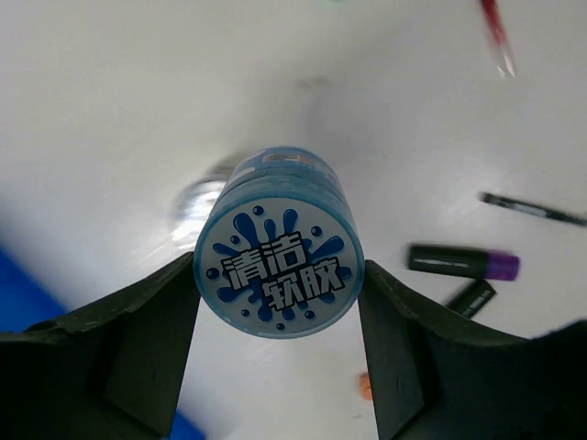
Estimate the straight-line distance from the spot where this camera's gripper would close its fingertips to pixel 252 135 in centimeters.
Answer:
18.8

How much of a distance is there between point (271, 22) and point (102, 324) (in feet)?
0.934

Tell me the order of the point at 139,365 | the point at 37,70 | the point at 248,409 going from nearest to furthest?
the point at 139,365, the point at 37,70, the point at 248,409

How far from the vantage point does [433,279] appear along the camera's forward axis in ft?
1.147

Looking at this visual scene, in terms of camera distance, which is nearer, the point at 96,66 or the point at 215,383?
the point at 96,66

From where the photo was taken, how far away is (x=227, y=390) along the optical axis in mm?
368

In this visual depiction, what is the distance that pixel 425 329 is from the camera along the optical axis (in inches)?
3.02

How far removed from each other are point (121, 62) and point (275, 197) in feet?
0.827

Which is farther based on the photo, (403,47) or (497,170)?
(497,170)

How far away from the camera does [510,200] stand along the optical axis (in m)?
0.330

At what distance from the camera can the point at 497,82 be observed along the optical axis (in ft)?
1.017

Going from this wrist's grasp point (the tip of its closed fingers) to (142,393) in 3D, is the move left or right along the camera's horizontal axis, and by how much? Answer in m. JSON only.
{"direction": "left", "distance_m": 0.031}

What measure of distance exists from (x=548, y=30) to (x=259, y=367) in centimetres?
40.3

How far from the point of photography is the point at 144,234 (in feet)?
1.071

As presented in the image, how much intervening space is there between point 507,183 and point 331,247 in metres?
0.281

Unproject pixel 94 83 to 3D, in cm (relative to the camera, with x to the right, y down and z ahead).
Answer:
(-16.5, -11.5, 29.5)

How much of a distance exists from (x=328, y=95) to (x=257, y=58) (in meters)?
0.067

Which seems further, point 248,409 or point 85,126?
point 248,409

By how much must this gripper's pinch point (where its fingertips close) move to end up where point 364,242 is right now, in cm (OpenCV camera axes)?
(7.3, 0.1, 18.8)

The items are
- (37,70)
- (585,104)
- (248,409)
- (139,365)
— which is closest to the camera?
(139,365)

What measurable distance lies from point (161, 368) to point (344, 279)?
65 mm

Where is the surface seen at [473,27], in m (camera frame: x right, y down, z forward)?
(0.151, -0.164, 0.299)

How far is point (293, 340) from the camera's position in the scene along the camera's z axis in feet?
1.175

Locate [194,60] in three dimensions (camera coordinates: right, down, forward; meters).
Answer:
(-0.081, -0.134, 0.295)

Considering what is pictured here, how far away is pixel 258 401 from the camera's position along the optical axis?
37.3cm

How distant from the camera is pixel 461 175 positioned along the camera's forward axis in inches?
12.89

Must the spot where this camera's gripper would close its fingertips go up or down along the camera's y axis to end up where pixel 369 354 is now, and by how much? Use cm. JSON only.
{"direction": "down", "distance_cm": 2.9}
